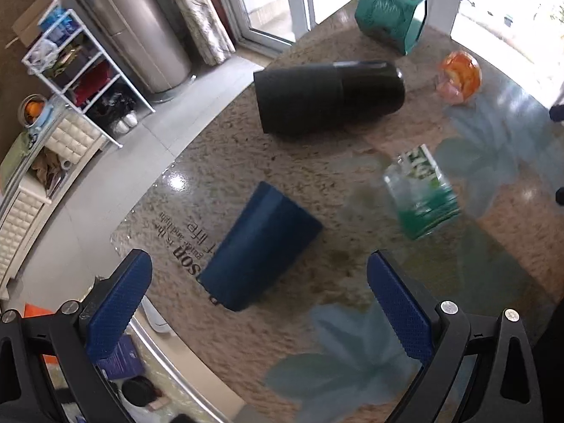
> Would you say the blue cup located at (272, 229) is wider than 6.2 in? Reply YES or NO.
NO
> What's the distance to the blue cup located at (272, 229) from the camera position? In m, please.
0.22 m
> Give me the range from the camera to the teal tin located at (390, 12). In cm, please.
29 cm
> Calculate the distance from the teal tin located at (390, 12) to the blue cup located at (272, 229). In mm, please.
347 mm
